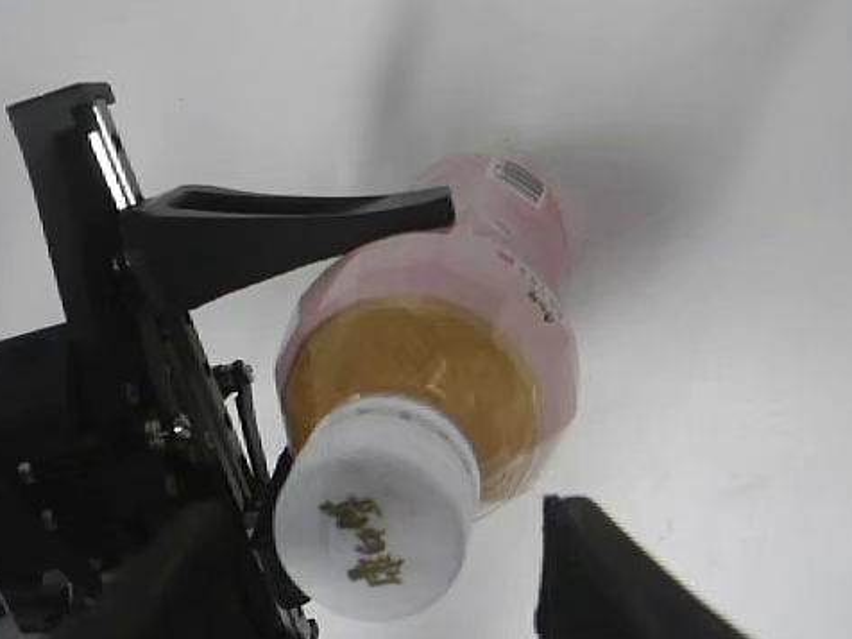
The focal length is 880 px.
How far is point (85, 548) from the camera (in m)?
0.204
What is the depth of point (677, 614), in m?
0.088
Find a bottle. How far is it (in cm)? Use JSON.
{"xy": [426, 364], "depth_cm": 16.1}
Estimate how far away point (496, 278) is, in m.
0.181
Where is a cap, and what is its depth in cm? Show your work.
Position in the image: (378, 502)
Opposite edges: (340, 612), (416, 404)
Apparent size = √((416 − 340)² + (612 − 404)²) = 221 px
Real size ≈ 3.4 cm
Depth = focal length × real size ÷ apparent size = 880 × 3.4 ÷ 221 = 13.5 cm
